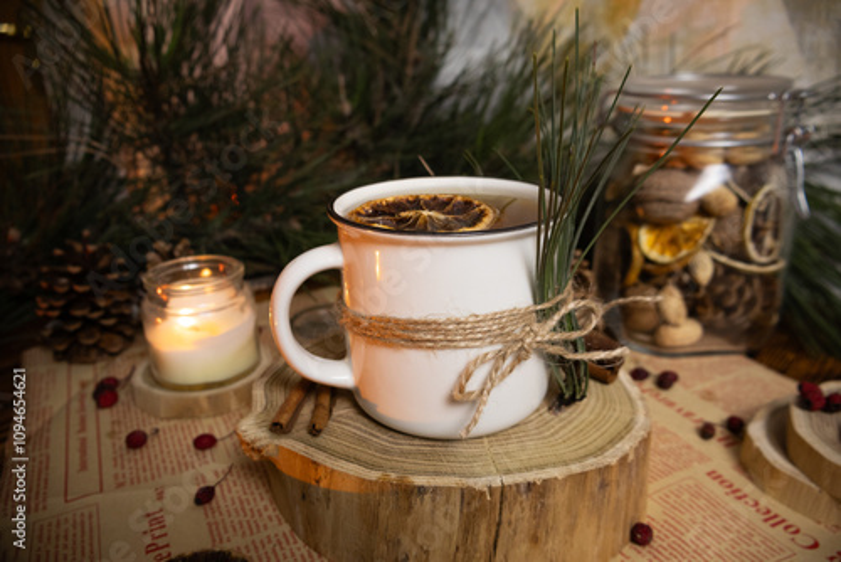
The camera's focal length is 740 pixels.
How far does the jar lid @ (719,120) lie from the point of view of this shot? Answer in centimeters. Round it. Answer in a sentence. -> The camera is separated from the jar lid @ (719,120) by 38 cm.
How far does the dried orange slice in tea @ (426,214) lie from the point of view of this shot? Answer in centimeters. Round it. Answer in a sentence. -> The camera is separated from the dried orange slice in tea @ (426,214) by 26 cm.
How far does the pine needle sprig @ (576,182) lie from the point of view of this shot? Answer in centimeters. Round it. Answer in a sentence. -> The camera is separated from the pine needle sprig @ (576,182) by 25 cm.
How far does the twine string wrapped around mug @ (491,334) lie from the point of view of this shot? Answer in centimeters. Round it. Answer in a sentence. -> The camera is separated from the twine string wrapped around mug @ (491,334) by 26 cm.
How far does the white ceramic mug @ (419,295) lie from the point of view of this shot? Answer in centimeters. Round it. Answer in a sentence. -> The camera is separated from the white ceramic mug @ (419,295) by 25 cm.
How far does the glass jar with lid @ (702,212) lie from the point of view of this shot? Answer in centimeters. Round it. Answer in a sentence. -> The camera is separated from the glass jar with lid @ (702,212) by 39 cm.
